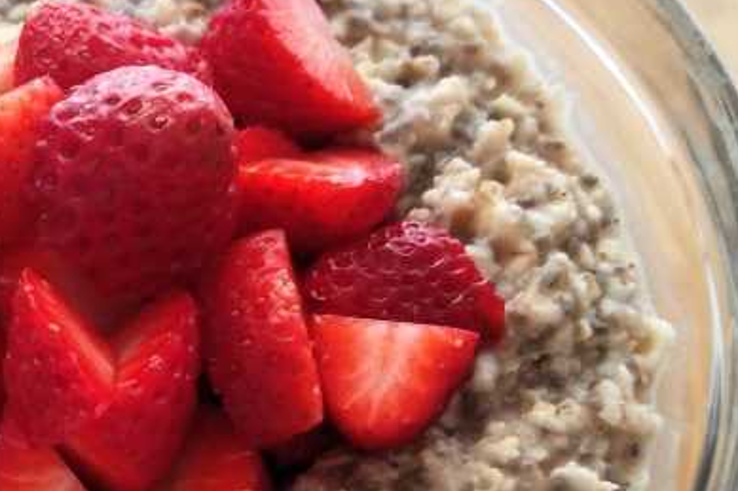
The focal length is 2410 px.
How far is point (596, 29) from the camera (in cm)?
40.4
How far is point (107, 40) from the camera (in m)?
0.357
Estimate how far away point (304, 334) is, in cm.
34.6
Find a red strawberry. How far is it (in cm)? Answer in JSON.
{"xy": [135, 179], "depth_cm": 33.9}
